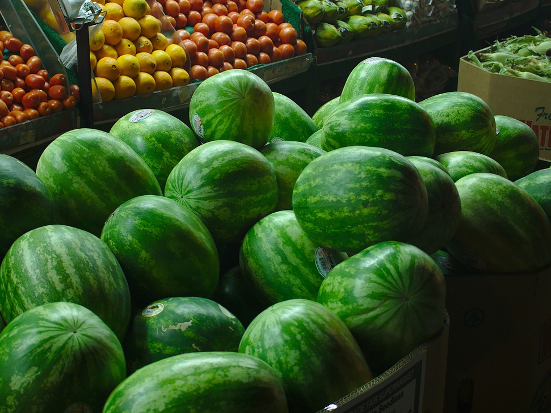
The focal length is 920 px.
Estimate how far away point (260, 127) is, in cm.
270.8
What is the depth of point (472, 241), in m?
2.434
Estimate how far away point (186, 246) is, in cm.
222.1
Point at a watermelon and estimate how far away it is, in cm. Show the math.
Location: (360, 198)
Opposite edges: (293, 203), (425, 193)
Size in the image = √((425 - 293)² + (203 - 193)²) = 132 px
Real size ≈ 32.0 cm
Distance from the camera = focal length · real size / size in the image = 920 · 32.0 / 132 = 223.0 cm
